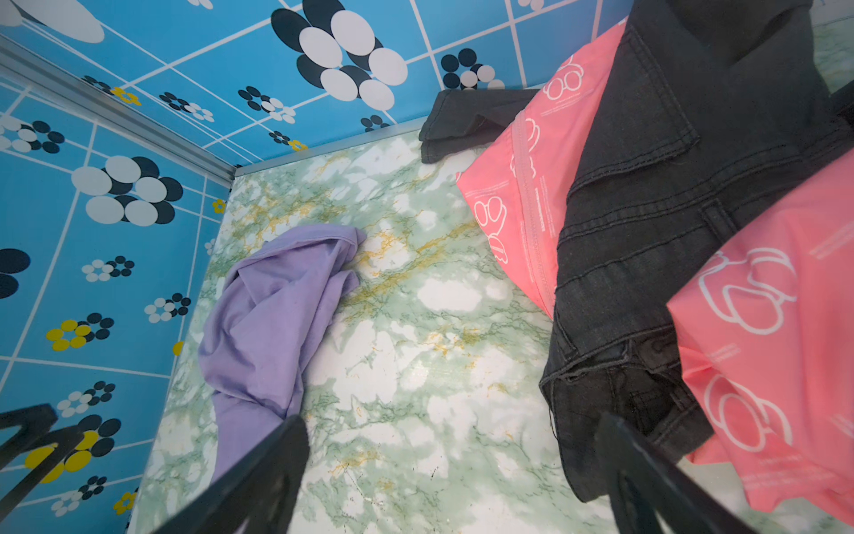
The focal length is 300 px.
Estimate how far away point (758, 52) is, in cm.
20.8
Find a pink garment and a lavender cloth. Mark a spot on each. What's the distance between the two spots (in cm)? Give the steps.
Pink garment: pixel (763, 310), depth ≈ 13.1 cm
Lavender cloth: pixel (286, 286), depth ≈ 40.1 cm
Offset across the image ≈ 35.8 cm
Depth offset = 40.1 - 13.1 = 27.0 cm
Total distance = sqrt(offset across the image^2 + depth offset^2) = sqrt(35.8^2 + 27.0^2) = 44.8 cm
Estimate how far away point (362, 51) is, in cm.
40.8
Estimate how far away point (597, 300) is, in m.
0.213
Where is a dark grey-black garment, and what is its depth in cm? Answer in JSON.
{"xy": [716, 125], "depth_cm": 19.9}
